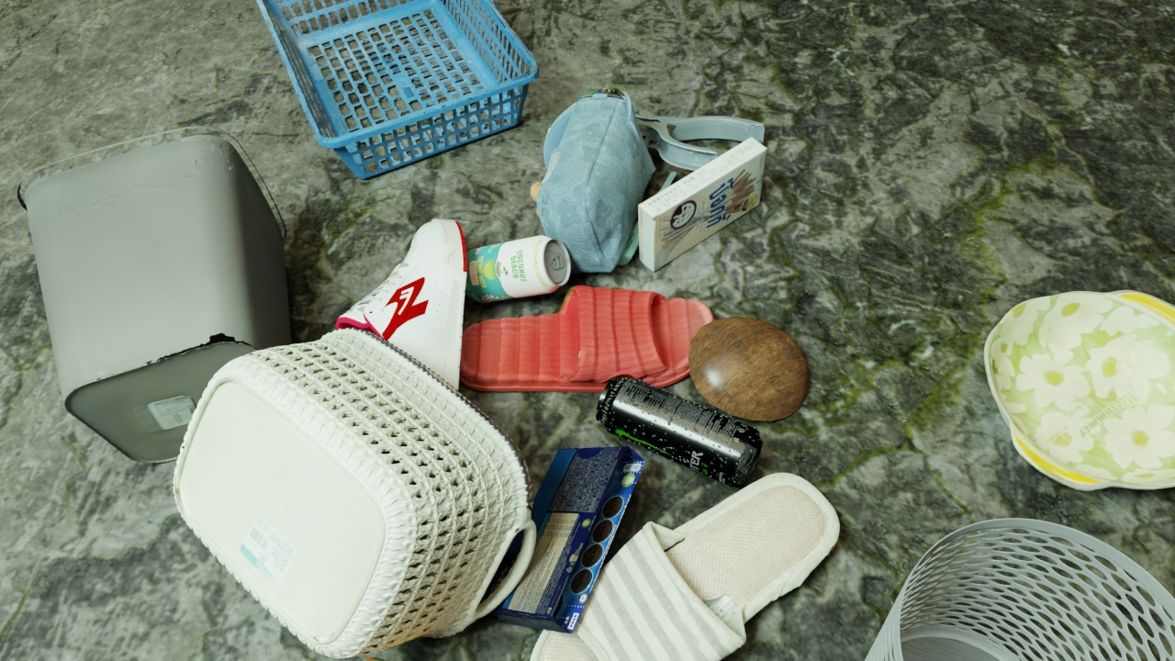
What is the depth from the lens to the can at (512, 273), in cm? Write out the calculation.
Edge pixels: (467, 277), (571, 261)
Physical size parallel to the image plane ≈ 10.1 cm
Apparent size = √((571 - 467)² + (277 - 261)²) = 105 px
Focal length ≈ 840 px
Depth = focal length · physical size / apparent size = 840 · 10.1 / 105 = 80.8 cm
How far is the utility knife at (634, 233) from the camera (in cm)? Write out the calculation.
Edge pixels: (671, 171), (621, 266)
Physical size parallel to the image plane ≈ 11.3 cm
Apparent size = √((671 - 621)² + (266 - 171)²) = 107 px
Depth = focal length · physical size / apparent size = 840 · 11.3 / 107 = 88.7 cm
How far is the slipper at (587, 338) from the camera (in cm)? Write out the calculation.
Edge pixels: (461, 338), (693, 338)
Physical size parallel to the image plane ≈ 21.3 cm
Apparent size = 693 - 461 = 232 px
Depth = focal length · physical size / apparent size = 840 · 21.3 / 232 = 77.1 cm
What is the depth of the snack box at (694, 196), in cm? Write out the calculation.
Edge pixels: (638, 240), (765, 159)
Physical size parallel to the image plane ≈ 15.1 cm
Apparent size = √((765 - 638)² + (240 - 159)²) = 151 px
Depth = focal length · physical size / apparent size = 840 · 15.1 / 151 = 84.0 cm
